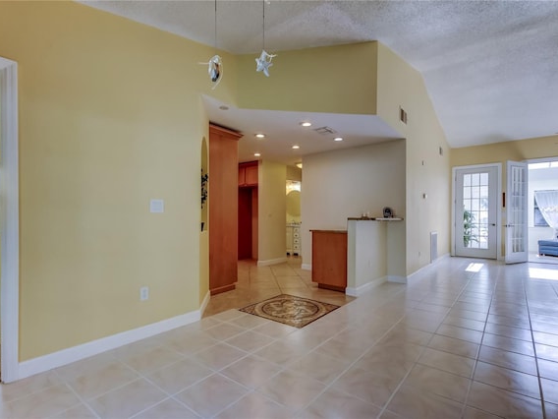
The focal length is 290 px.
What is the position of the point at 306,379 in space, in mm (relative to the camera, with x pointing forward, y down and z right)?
(2138, 1233, 194)

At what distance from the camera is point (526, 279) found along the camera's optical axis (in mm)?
5448

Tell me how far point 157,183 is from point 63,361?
1.66m

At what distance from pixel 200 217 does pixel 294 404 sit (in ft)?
7.45

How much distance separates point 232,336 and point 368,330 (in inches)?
55.0

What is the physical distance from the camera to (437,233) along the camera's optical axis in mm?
7051

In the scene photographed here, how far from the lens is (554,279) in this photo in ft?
17.9

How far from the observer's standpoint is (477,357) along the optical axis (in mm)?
2509

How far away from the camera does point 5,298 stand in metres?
2.02

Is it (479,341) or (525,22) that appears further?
(525,22)

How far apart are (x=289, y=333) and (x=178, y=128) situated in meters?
2.41

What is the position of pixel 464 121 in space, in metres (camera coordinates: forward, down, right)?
(6.99, -2.06, 4.32)

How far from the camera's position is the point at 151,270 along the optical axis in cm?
284

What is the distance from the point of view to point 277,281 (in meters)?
5.18

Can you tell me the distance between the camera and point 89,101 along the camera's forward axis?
243 centimetres

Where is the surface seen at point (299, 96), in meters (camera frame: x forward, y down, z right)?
(3.64, -1.39, 0.24)

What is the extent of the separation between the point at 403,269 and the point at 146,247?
419 cm

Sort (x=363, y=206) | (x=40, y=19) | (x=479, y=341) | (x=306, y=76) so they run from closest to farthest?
(x=40, y=19) < (x=479, y=341) < (x=306, y=76) < (x=363, y=206)

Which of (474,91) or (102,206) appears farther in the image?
(474,91)

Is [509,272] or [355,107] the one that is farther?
[509,272]

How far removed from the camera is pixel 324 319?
11.1 ft

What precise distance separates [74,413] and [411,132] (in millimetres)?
5639

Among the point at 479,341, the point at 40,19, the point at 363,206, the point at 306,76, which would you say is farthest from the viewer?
the point at 363,206
